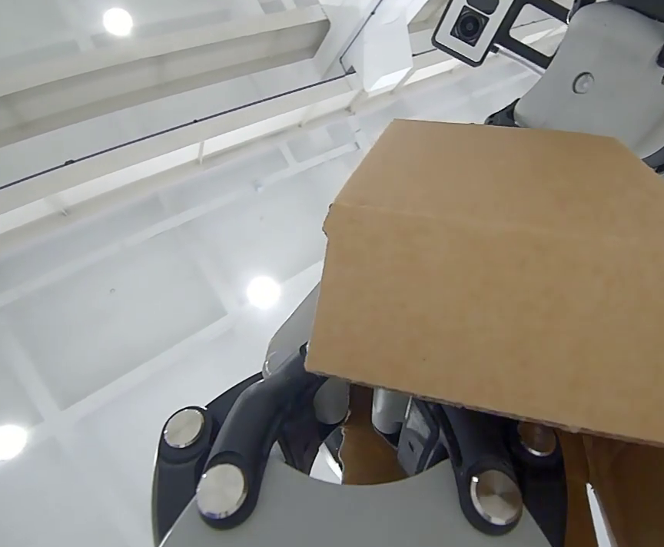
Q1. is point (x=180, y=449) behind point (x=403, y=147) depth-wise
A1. No

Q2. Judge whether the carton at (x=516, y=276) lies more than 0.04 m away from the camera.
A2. Yes

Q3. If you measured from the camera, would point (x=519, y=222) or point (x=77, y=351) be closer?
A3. Point (x=519, y=222)

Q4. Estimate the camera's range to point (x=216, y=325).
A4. Around 3.52 m

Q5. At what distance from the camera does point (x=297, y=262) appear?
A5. Around 3.65 m

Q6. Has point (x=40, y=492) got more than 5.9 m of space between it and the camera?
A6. No

